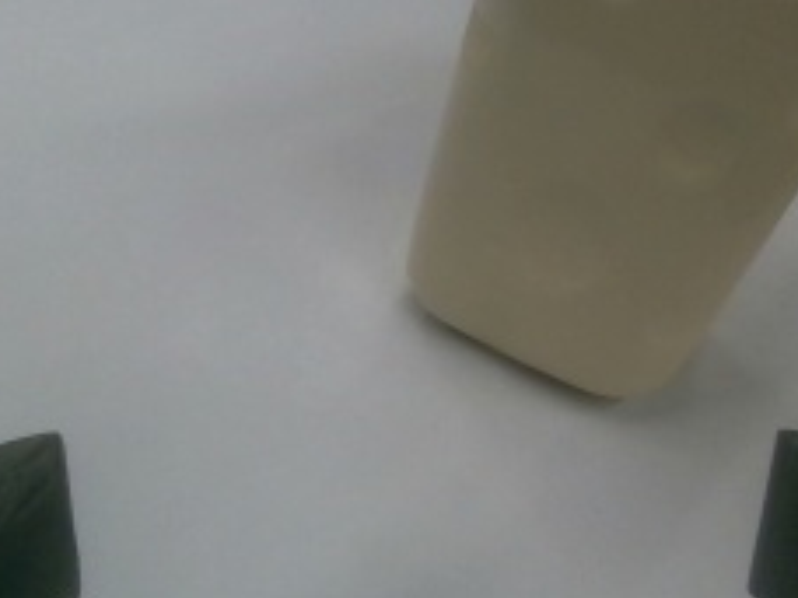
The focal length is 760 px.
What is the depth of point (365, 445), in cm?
18.7
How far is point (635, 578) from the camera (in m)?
0.173
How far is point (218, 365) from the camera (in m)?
0.197
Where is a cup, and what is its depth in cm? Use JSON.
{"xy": [631, 169], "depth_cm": 16.2}
